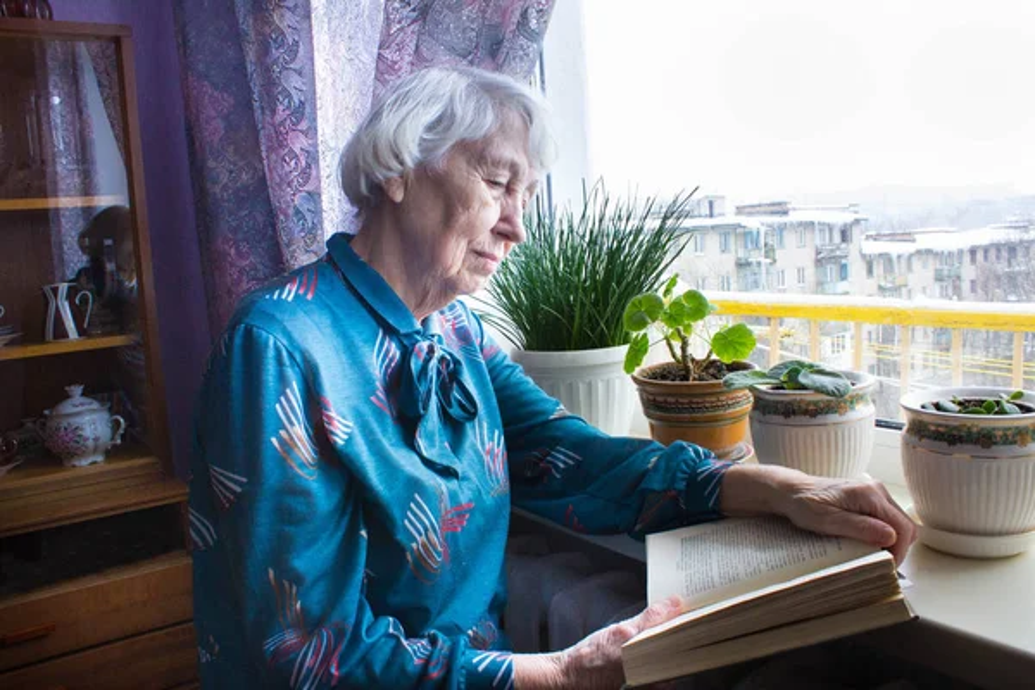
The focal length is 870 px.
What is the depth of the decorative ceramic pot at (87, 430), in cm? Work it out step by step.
Endpoints: (46, 409), (103, 461)
Physical size ~ 16.9 cm
Size in pixels = sqrt((103 - 46)**2 + (461 - 409)**2) = 77 px
Depth = focal length * physical size / size in pixels = 870 * 16.9 / 77 = 190.9 cm
